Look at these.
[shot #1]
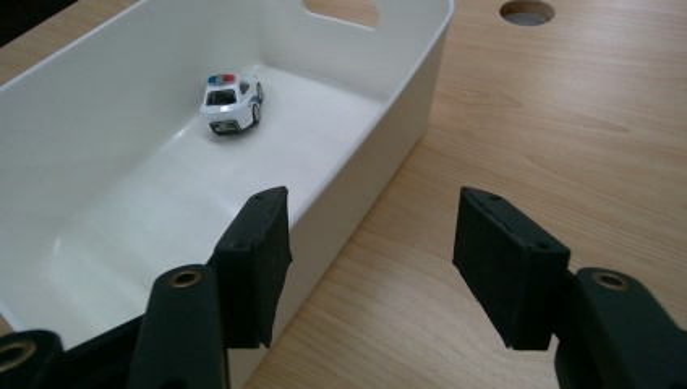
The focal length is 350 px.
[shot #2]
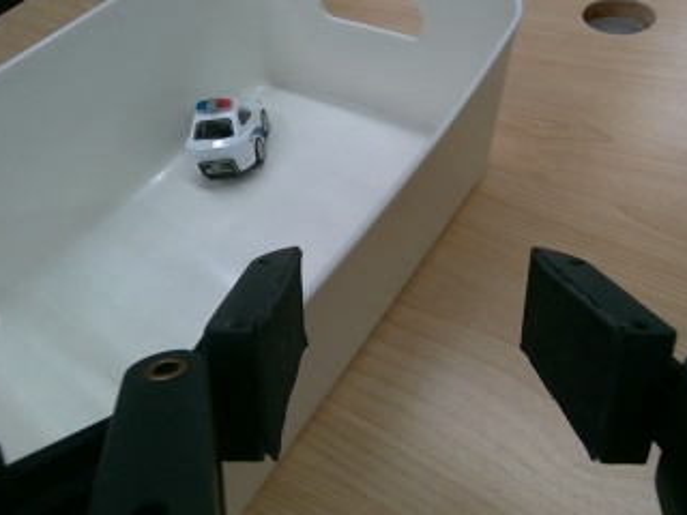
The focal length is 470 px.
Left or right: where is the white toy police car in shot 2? left
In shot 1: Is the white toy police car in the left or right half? left
